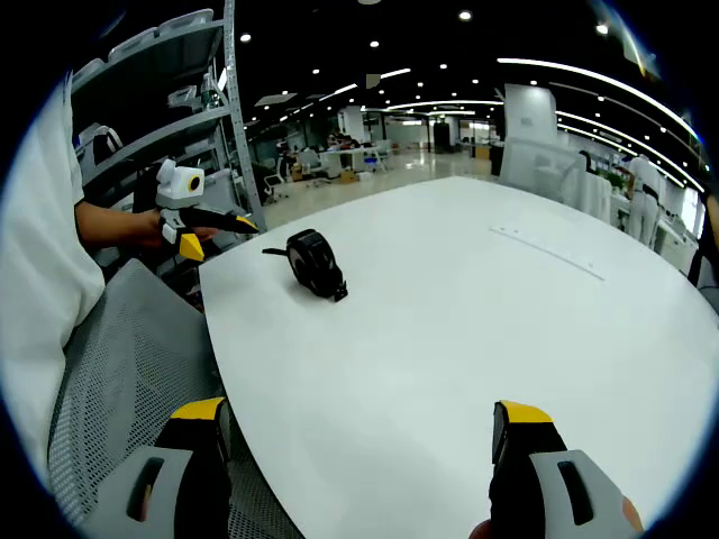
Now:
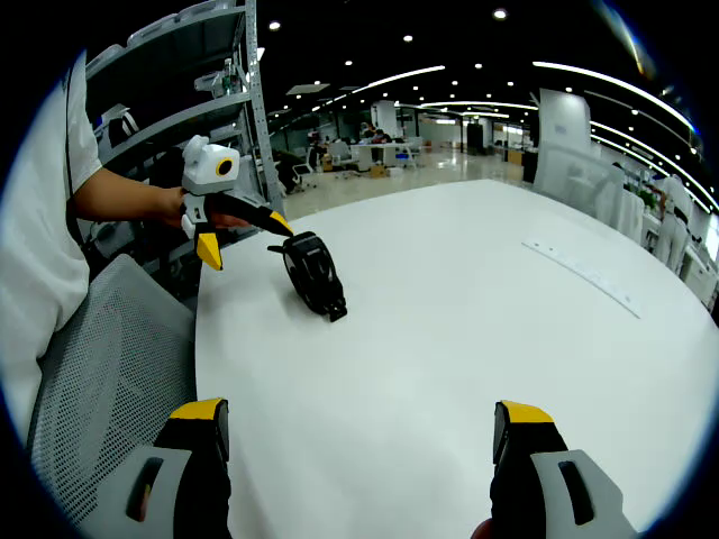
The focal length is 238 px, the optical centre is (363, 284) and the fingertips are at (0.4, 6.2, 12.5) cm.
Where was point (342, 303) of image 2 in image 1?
[343, 286]
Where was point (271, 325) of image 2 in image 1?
[277, 313]
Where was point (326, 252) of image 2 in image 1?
[327, 244]
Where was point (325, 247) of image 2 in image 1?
[325, 240]
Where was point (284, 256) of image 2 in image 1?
[288, 252]
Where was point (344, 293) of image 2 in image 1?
[343, 278]
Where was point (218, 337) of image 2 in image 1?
[230, 333]
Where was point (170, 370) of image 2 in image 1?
[190, 363]
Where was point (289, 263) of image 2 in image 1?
[294, 256]
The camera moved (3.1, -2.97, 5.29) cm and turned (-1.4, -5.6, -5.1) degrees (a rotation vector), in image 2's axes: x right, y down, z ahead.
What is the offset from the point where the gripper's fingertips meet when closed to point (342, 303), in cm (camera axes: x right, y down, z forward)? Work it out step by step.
In image 1: (343, 286)
Lens distortion: small
With the camera's turn undone = (343, 286) rotated by (1.4, 5.6, 5.1) degrees = (366, 279)
Shift in x = 366 - 342 = 24 px
Pixels from centre = 366 - 363 = 3 px
Depth = (focal length × move right - pixels from centre × move ahead) / shift = (238 × 3.1 - 3 × 5.29) / 24 = (737.8 - 15.87) / 24 = 721.93 / 24 = 30.1 cm
Right of the camera = (x - centre x) × depth / focal length = (342 - 363) × 30.1 / 238 = -2.7 cm
Down from the camera = (y - centre y) × depth / focal length = (303 - 284) × 30.1 / 238 = 2.4 cm
From the fingertips = (right, down, depth) - fingertips = (-2.7, 2.4, 30.1) - (0.4, 6.2, 12.5) = (-3.1, -3.8, 17.6) cm
Between the fingers? no
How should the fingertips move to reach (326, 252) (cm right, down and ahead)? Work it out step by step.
In image 1: (327, 244)
Lens distortion: small
With the camera's turn undone = (327, 244) rotated by (1.4, 5.6, 5.1) degrees = (354, 236)
Shift in x = 354 - 326 = 28 px
Pixels from centre = 354 - 363 = -9 px
Depth = (focal length × move right - pixels from centre × move ahead) / shift = (238 × 3.1 - (-9) × 5.29) / 28 = (737.8 - (-47.61)) / 28 = 785.41 / 28 = 28.1 cm
Right of the camera ≈ -4.5 cm
Down from the camera ≈ -3.9 cm
From the fingertips = (right, down, depth) - fingertips = (-4.5, -3.9, 28.1) - (0.4, 6.2, 12.5) = (-4.9, -10.1, 15.6) cm
Between the fingers? no
